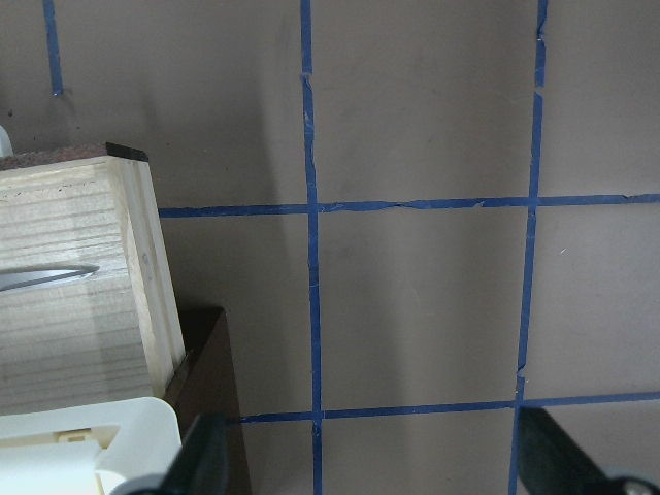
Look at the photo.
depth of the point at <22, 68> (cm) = 45.5
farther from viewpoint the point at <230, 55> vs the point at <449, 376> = point at <449, 376>
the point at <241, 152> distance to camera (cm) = 48.5
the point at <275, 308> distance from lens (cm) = 52.1
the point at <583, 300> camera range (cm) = 54.4
